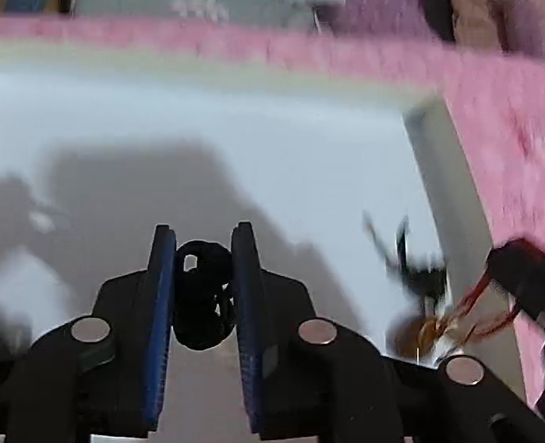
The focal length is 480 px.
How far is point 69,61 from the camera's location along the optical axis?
257mm

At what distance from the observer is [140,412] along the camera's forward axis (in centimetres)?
6.6

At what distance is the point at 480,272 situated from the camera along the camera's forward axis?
293 mm

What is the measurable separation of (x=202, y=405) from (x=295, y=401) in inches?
6.66

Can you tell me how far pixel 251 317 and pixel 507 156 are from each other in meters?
0.351

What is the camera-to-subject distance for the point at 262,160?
29.7 cm

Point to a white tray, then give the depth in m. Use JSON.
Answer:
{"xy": [187, 93], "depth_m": 0.296}

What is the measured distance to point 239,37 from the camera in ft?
1.093

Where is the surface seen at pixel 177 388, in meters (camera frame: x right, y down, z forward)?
(-0.043, 0.083, 0.224)

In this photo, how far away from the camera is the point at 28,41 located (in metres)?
0.240

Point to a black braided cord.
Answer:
[203,295]

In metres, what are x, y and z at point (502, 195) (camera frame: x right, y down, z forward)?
(0.181, -0.013, 0.350)

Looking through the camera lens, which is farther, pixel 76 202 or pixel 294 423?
pixel 76 202

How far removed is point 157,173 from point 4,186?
8.8cm

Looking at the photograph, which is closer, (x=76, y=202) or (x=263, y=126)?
(x=76, y=202)

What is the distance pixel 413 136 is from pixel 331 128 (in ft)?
0.230

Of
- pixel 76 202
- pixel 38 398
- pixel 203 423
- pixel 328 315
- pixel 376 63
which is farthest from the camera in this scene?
pixel 376 63

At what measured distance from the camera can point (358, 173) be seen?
0.319 meters

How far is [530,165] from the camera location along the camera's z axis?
0.373m
